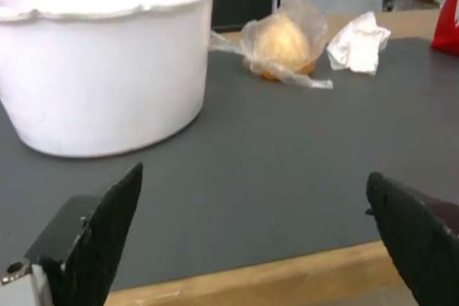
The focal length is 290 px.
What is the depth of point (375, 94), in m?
0.348
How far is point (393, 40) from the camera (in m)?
0.544
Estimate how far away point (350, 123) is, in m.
0.293
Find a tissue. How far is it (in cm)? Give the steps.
Pixel: (353, 49)
Edge pixels: (336, 34), (379, 50)
Apparent size = sqrt((379 - 336)**2 + (50 - 34)**2) = 46 px
Real size ~ 6.1 cm
Distance = focal length * real size / apparent size = 290 * 6.1 / 46 = 38.5 cm
